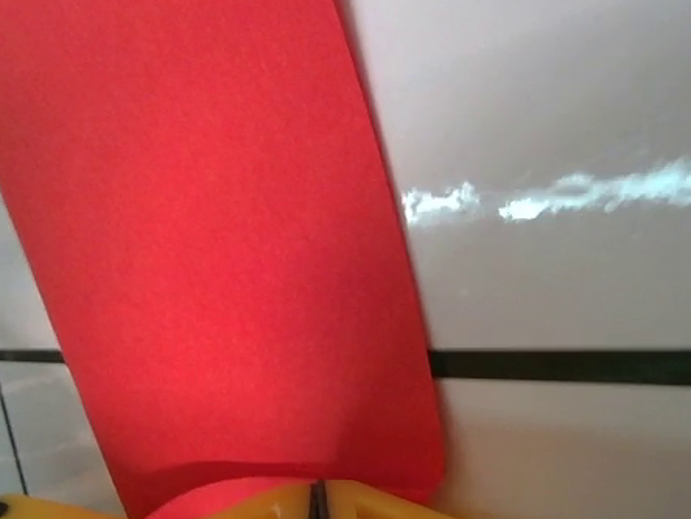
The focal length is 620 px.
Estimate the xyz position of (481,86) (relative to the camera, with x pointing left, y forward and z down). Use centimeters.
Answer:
(-1.5, 7.1, -1.9)

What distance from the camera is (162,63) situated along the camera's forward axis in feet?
0.33

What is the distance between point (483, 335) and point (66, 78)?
9.5 cm

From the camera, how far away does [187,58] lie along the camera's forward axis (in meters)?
0.10

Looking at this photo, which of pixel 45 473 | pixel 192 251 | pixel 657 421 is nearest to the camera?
pixel 657 421

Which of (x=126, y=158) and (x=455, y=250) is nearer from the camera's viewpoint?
(x=455, y=250)

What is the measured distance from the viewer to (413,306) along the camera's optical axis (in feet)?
0.27

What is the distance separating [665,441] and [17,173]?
139 millimetres

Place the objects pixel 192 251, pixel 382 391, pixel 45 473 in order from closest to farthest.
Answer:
pixel 382 391
pixel 192 251
pixel 45 473

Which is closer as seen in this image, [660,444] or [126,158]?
[660,444]

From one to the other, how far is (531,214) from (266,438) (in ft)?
0.20

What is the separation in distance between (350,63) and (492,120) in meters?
0.02

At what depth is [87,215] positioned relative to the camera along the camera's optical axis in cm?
12.6

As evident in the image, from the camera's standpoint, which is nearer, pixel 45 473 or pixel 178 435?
pixel 178 435

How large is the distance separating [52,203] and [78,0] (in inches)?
1.76

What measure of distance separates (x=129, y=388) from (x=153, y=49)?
7.1 cm

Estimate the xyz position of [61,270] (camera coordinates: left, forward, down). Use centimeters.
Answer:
(6.6, 13.8, 0.3)

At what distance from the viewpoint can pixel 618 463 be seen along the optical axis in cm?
6.8

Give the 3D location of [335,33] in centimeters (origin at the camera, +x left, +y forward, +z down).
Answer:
(0.1, 8.0, -2.9)

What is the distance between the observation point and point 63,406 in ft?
0.51

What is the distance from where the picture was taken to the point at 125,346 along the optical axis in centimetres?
12.7

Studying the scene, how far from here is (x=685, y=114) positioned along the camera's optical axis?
59mm

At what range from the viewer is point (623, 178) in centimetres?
6.3
